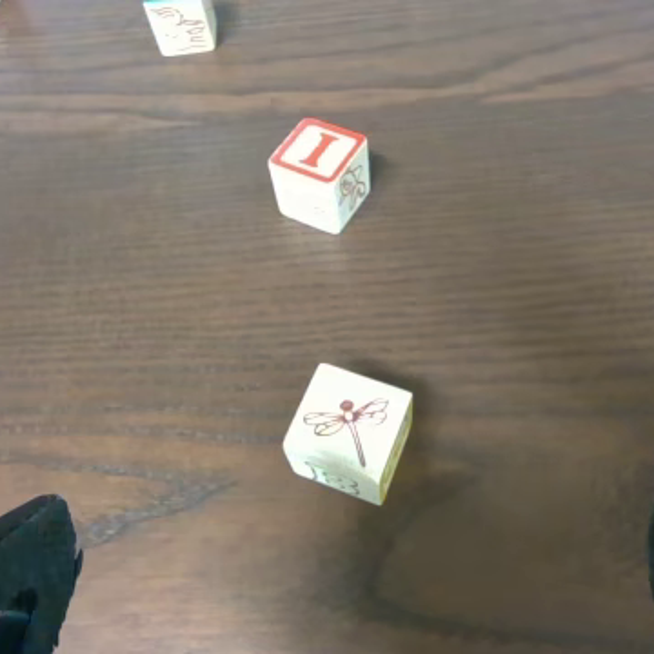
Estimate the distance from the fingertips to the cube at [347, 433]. 0.076 meters.
